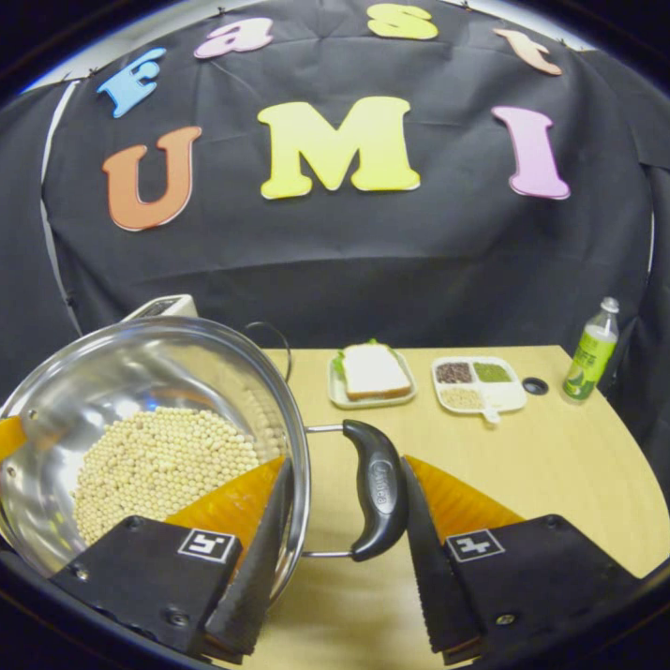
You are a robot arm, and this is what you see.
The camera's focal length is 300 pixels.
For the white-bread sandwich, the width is 0.105m.
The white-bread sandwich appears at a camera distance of 0.521m.
